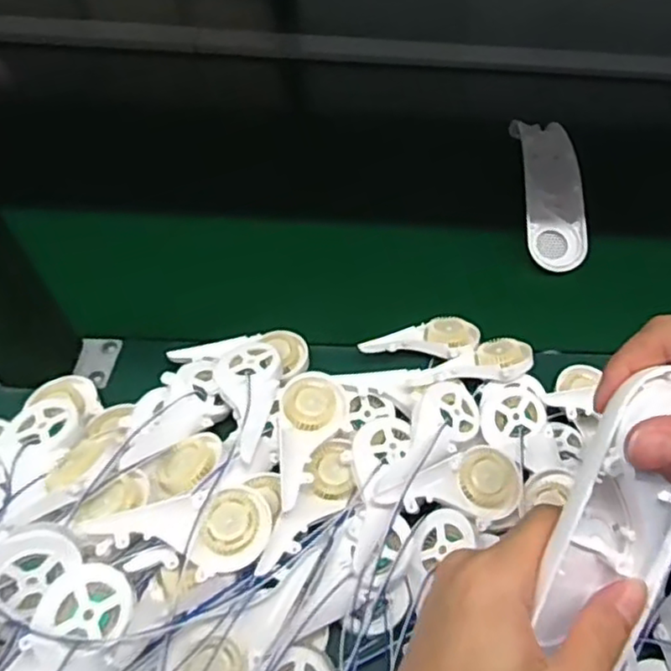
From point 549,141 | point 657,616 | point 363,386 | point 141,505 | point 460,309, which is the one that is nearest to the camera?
point 657,616

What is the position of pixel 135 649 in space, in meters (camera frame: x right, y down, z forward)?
(-0.087, 0.144, 0.352)

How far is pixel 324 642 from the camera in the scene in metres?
0.388

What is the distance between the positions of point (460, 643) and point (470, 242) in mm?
473

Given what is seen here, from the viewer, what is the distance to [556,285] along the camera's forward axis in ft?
2.002

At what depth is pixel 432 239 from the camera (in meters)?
0.661

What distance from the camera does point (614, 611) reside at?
0.244 meters

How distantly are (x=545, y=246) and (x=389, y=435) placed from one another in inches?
9.59

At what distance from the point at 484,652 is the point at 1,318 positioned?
1.162ft

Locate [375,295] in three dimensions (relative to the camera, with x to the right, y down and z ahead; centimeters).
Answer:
(4.8, -4.5, 67.4)

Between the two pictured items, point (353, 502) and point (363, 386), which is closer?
point (353, 502)

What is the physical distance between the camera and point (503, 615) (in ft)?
0.779

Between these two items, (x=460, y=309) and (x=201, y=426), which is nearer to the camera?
(x=201, y=426)

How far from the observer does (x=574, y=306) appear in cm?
60.4

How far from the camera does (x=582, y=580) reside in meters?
0.271

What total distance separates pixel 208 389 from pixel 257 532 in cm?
11.0

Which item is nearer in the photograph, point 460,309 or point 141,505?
point 141,505

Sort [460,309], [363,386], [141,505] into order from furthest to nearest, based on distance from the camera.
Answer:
[460,309] → [363,386] → [141,505]

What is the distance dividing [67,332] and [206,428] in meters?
0.134

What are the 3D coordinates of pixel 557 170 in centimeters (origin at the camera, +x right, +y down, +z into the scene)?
(21.1, -15.6, 56.1)

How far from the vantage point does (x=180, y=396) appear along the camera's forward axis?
459 mm

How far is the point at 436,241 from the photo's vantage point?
0.661 m

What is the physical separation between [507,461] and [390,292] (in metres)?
0.297
